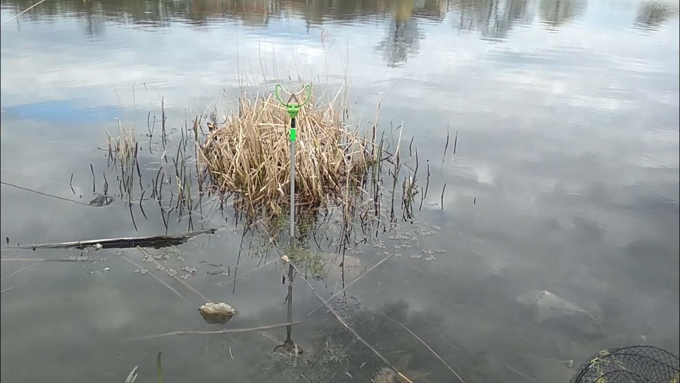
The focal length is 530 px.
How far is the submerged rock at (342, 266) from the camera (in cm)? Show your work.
Edges: (323, 262), (364, 267)
Physical size ≈ 32.1 cm
Apparent size = √((364 − 323)² + (267 − 262)²) = 41 px
Depth = focal length × physical size / apparent size = 530 × 32.1 / 41 = 415.0 cm
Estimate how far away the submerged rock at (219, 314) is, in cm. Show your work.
Edges: (198, 311), (237, 311)
Physical size ≈ 25.5 cm
Apparent size = 237 − 198 = 39 px
Depth = focal length × physical size / apparent size = 530 × 25.5 / 39 = 346.5 cm
